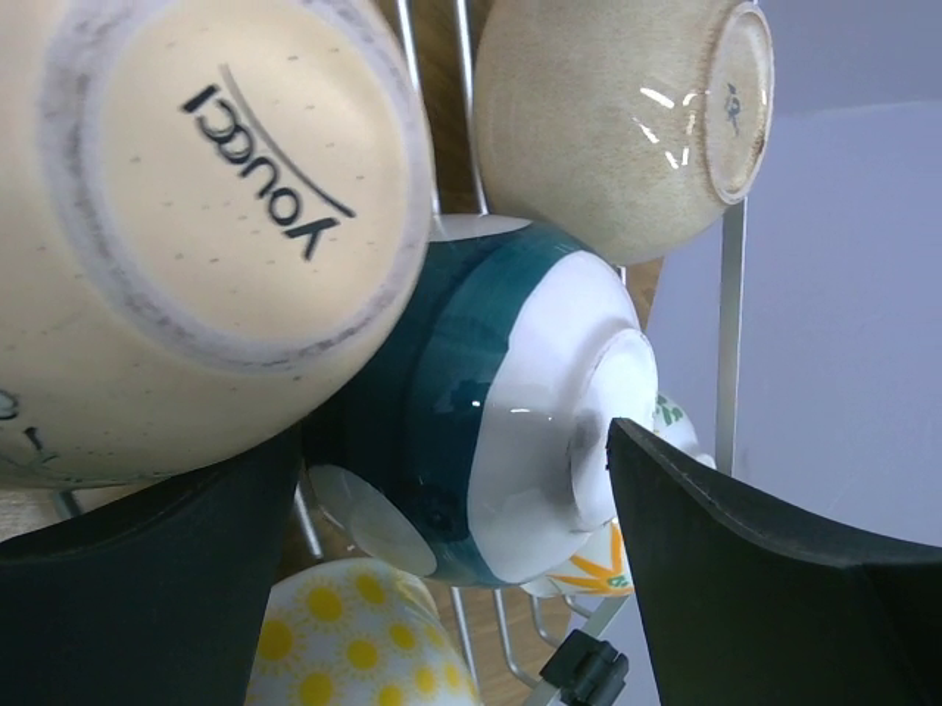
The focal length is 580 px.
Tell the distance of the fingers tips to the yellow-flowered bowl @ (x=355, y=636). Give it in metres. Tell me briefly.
The yellow-flowered bowl @ (x=355, y=636) lies roughly 0.061 m from the fingertips.
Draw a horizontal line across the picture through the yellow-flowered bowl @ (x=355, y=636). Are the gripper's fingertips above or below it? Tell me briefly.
In the picture, the gripper's fingertips are above the yellow-flowered bowl @ (x=355, y=636).
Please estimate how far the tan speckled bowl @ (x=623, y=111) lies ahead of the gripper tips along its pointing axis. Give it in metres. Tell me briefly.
The approach depth from the fingertips to the tan speckled bowl @ (x=623, y=111) is about 0.081 m.
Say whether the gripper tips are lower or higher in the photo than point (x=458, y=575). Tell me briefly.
The gripper tips are higher in the photo.
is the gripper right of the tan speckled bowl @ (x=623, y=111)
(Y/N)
N
